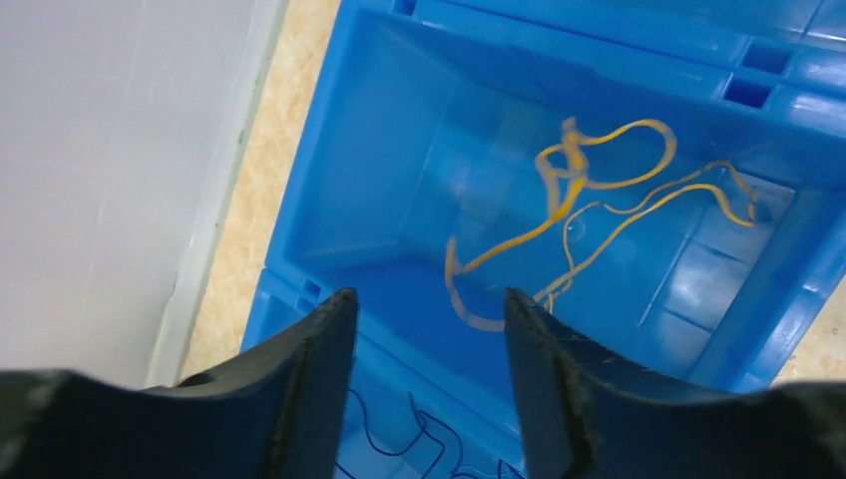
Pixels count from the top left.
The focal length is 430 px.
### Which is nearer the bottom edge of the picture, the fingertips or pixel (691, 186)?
The fingertips

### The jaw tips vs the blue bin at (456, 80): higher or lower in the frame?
Lower

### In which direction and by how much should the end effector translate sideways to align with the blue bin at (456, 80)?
Right by 17mm

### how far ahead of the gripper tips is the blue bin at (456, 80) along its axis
About 177mm

